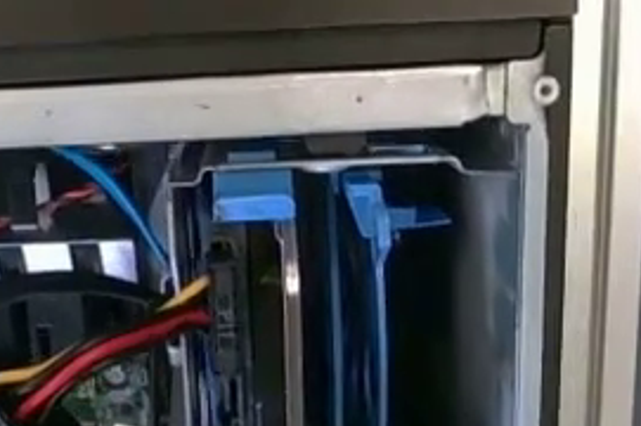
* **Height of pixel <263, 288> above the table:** 157 mm
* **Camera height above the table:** 347 mm
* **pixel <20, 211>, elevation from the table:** 115 mm
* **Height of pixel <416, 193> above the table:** 125 mm
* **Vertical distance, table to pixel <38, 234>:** 105 mm
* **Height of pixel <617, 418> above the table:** 0 mm
